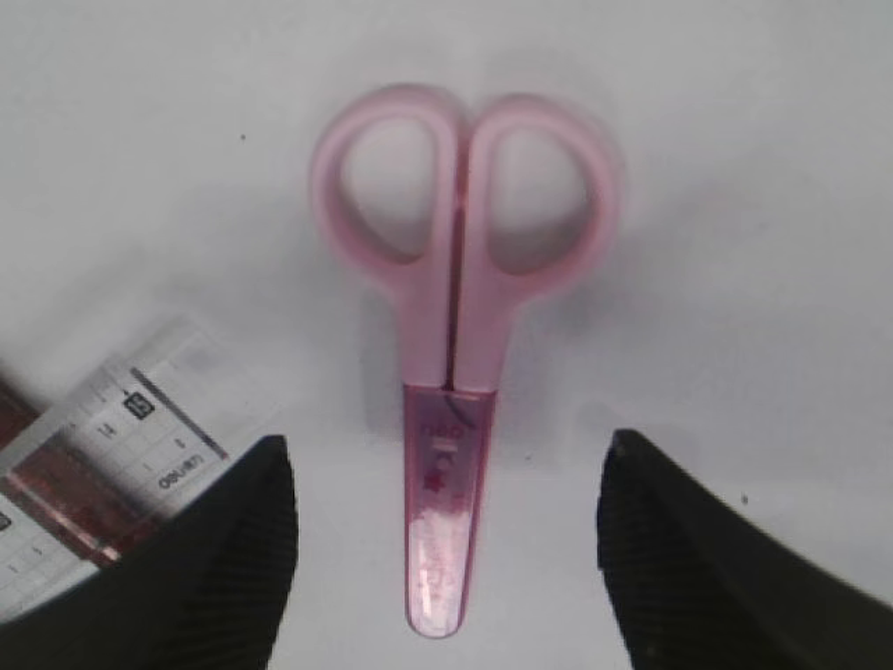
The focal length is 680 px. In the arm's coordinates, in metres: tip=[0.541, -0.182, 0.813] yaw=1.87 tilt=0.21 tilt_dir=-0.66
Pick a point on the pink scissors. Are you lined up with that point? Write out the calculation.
Pink scissors: at (454, 299)
Where the gripper would land: (454, 398)
Error right in the image ≈ -0.002 m
Error up in the image ≈ 0.018 m
Image right, in the arm's axes = (cos(yaw), sin(yaw)) = (cos(1.87), sin(1.87)) = (-0.295, 0.956)
Image up, in the arm's axes = (-sin(yaw), cos(yaw)) = (-0.956, -0.295)
Move = error right * image right + error up * image up = -0.002 * (-0.295, 0.956) + 0.018 * (-0.956, -0.295) = (-0.017, -0.007) m
New position = tip + move = (0.541, -0.182) + (-0.017, -0.007) = (0.524, -0.189) m
Distance to move = sqrt((-0.017)^2 + (-0.007)^2) = 0.018 m
Lined up (within 0.02 m)? 0.018 < 0.02, so yes
